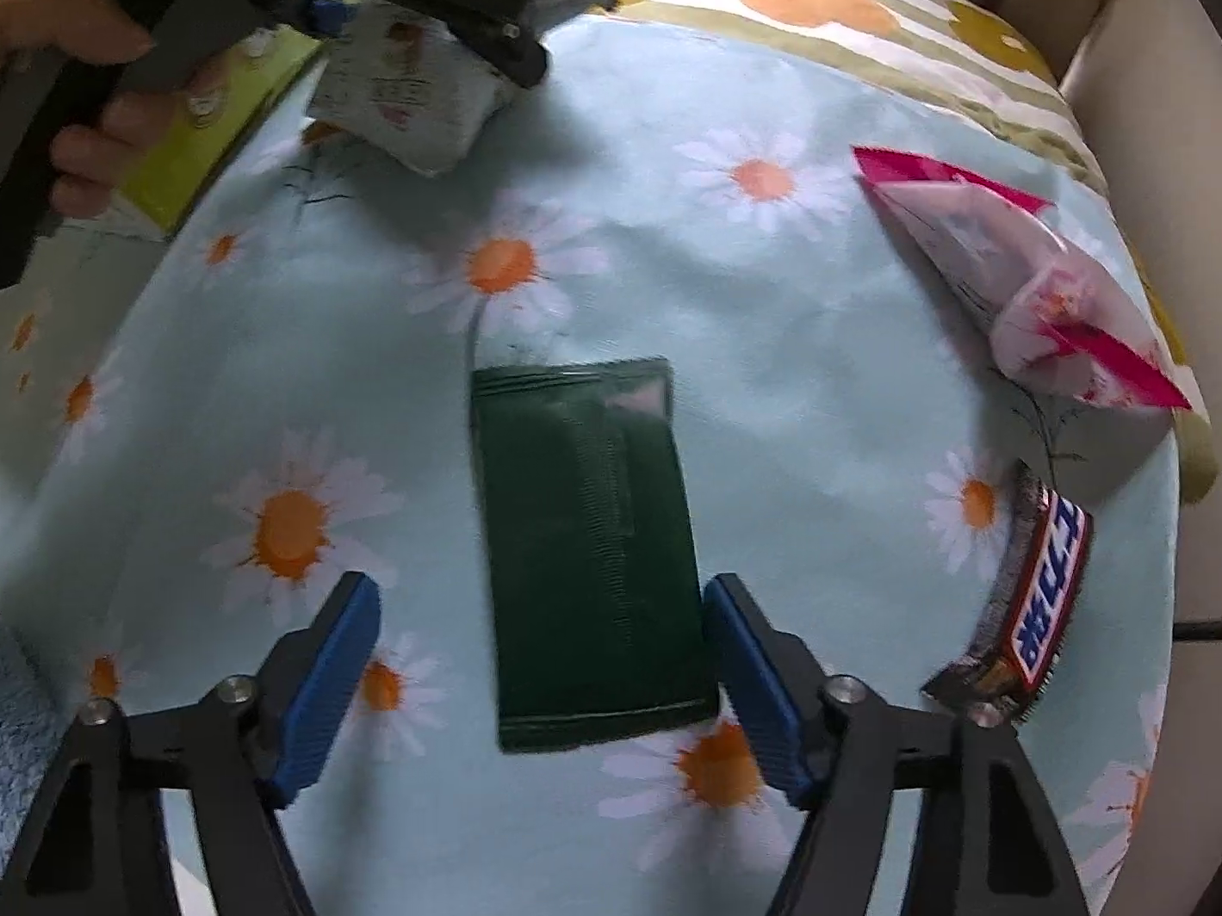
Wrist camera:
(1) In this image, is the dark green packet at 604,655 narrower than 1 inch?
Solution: no
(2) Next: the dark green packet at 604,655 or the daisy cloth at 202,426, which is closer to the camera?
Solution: the dark green packet
